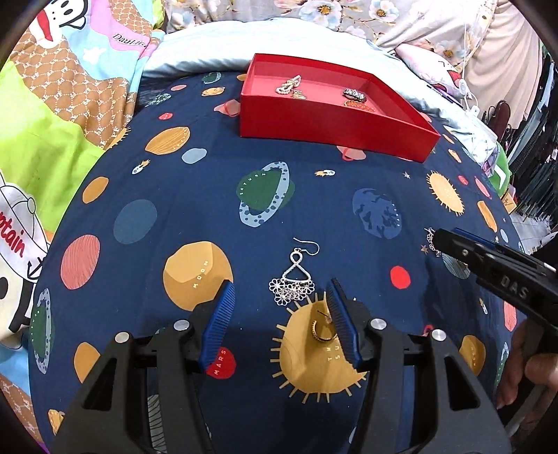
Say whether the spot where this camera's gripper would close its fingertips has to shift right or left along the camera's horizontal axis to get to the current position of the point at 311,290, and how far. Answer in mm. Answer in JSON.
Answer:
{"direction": "right", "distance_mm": 21}

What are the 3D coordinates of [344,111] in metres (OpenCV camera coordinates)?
(0.064, -0.113, 0.182)

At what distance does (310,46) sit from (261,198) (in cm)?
60.1

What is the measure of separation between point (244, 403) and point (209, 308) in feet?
0.202

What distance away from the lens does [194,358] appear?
6.1 cm

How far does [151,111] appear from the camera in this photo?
24.1 cm

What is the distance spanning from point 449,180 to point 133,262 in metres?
0.375

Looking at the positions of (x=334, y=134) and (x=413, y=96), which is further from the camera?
(x=413, y=96)

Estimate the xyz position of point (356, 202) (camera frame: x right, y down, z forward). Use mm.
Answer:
(68, -22, 178)

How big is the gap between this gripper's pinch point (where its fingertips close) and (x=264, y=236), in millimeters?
35

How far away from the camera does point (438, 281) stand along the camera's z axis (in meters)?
0.145

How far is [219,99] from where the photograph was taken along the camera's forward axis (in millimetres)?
263

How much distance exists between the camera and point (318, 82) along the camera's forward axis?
13.56 inches

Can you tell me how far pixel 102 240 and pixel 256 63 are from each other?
37.4 cm

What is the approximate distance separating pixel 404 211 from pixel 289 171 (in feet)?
0.385

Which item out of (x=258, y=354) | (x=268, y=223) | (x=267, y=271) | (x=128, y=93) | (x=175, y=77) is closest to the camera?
(x=258, y=354)

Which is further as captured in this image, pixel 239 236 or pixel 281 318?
pixel 239 236

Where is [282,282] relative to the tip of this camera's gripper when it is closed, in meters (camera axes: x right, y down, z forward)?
(0.002, 0.000, 0.002)

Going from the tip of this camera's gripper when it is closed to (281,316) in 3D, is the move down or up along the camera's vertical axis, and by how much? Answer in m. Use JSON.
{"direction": "down", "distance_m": 0.019}

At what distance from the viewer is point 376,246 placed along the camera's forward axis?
0.157m

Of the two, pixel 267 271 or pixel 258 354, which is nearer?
pixel 258 354

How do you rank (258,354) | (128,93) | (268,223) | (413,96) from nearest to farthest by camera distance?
1. (258,354)
2. (268,223)
3. (128,93)
4. (413,96)

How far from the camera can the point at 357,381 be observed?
100mm

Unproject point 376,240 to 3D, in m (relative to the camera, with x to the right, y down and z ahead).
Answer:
(0.079, 0.011, 0.160)

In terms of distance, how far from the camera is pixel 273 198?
0.552 feet

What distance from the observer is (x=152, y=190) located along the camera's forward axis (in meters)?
0.159
